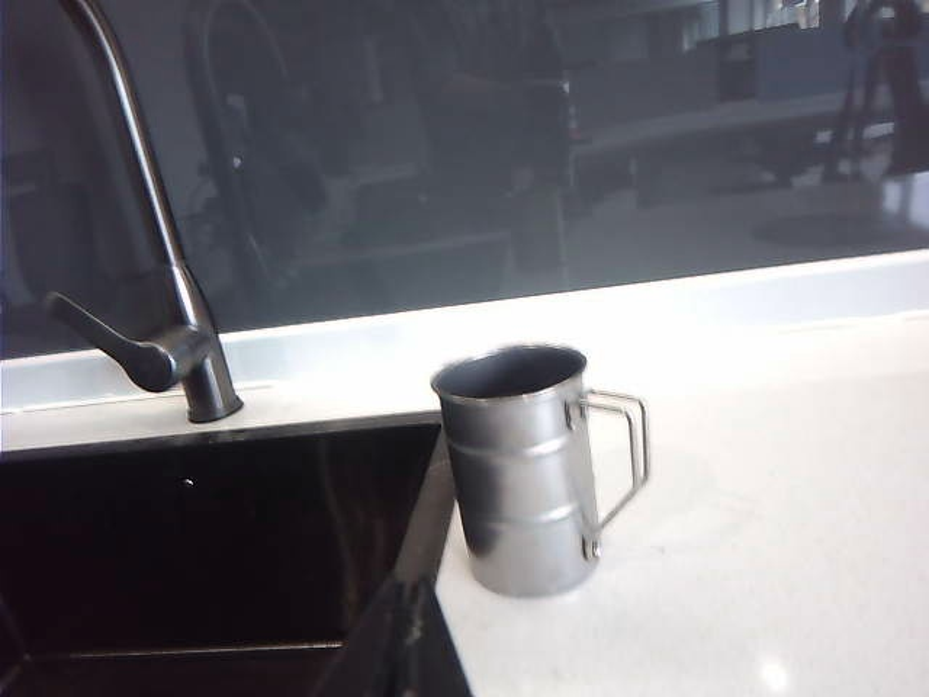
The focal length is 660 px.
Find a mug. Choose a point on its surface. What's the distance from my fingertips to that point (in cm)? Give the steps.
Where the fingertips would meet: at (411, 603), depth ≈ 9.6 cm
Mug: at (517, 402), depth ≈ 27.9 cm
Forward = object depth - fingertip depth = 27.9 - 9.6 = 18.3 cm
Right of the fingertips ≈ 2.8 cm
Down from the fingertips ≈ -1.3 cm
Total distance = √(forward² + right² + down²) = √(18.3² + 2.8² + (-1.3)²) = 18.6 cm
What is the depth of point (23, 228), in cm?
64.8
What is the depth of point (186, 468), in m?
0.537
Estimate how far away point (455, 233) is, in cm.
61.4
